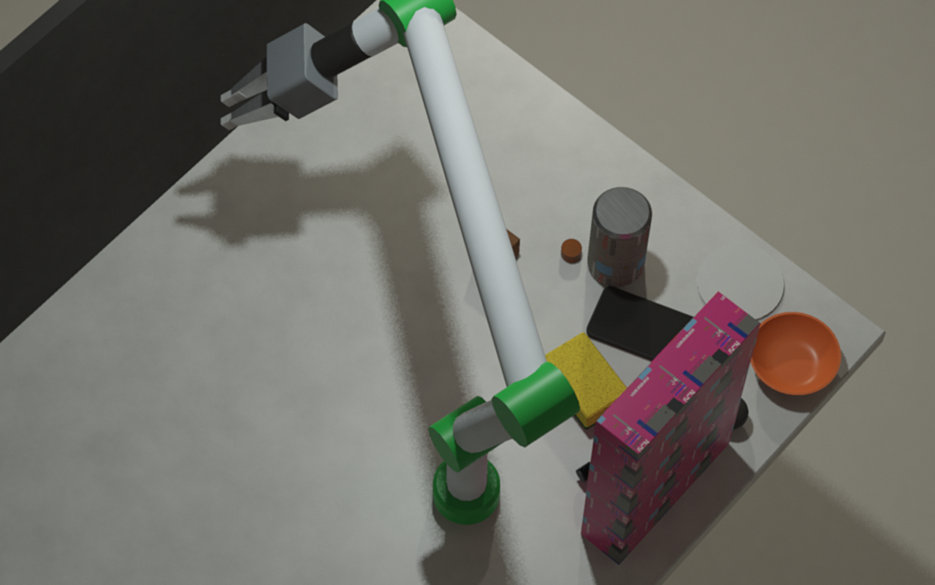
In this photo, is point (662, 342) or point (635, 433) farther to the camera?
point (662, 342)

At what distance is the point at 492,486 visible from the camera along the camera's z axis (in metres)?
2.584

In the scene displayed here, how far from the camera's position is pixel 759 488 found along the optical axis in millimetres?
3402

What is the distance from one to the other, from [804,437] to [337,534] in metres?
1.051

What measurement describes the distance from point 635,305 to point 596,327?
0.053 meters

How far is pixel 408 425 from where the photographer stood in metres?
2.655

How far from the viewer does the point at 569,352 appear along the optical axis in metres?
2.659

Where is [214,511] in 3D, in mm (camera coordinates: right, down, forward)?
(-275, 238, 2606)

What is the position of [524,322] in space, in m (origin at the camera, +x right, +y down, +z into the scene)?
(0.053, 0.028, 2.233)

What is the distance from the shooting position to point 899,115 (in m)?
3.688

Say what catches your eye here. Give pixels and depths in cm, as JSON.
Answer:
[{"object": "cap", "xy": [571, 250], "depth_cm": 274.0}, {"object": "sponge", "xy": [587, 377], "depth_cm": 264.5}]

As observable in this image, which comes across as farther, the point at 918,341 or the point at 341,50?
the point at 918,341

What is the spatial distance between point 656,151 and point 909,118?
39.5cm

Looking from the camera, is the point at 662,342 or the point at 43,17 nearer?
the point at 43,17

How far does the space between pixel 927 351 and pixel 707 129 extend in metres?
0.484

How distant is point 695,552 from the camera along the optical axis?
3358 mm

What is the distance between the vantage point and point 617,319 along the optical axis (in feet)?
8.884

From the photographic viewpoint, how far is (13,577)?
2570 millimetres
